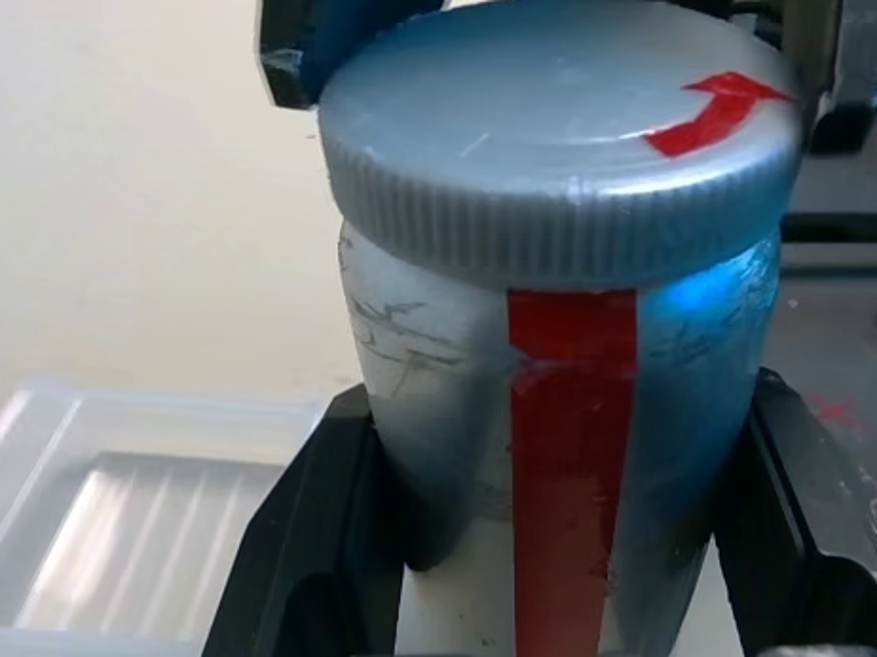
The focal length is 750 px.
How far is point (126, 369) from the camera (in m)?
0.316
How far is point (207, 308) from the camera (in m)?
0.350
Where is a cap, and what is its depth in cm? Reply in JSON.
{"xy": [559, 139], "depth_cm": 6.8}
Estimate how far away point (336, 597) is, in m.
0.080
